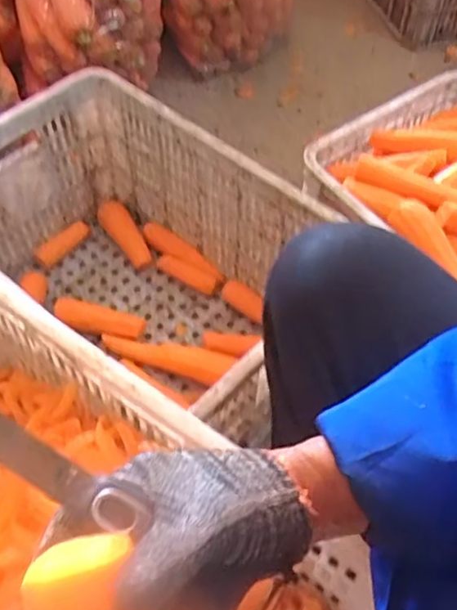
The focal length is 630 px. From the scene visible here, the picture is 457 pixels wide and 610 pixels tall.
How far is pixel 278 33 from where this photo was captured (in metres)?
1.430

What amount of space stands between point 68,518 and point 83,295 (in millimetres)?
768

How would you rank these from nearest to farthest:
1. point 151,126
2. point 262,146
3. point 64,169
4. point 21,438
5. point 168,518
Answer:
point 168,518 → point 21,438 → point 151,126 → point 64,169 → point 262,146

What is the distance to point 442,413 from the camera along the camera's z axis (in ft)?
1.111

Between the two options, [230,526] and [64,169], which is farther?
[64,169]

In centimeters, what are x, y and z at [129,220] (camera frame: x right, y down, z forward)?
(-17.0, -14.5, 109.9)

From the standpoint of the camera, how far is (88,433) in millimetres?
641

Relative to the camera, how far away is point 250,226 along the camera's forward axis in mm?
929

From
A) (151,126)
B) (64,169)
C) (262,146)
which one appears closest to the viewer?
(151,126)

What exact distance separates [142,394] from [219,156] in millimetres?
413

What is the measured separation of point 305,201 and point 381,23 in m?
1.011

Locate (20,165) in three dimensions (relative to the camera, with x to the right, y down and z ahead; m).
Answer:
(-0.313, -0.210, 0.974)

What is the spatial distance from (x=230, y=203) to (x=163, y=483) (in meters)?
0.656

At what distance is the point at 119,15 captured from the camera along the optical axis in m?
1.204

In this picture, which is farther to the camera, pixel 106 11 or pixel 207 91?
pixel 207 91

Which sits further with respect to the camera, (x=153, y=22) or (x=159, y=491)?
(x=153, y=22)

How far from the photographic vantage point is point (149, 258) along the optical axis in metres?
1.073

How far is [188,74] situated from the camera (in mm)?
1416

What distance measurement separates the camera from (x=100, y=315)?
98.2 centimetres

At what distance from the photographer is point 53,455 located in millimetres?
326

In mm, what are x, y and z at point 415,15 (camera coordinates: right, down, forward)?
(468, -722, 1579)

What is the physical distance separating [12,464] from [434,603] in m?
0.257

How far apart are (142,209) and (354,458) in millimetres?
873
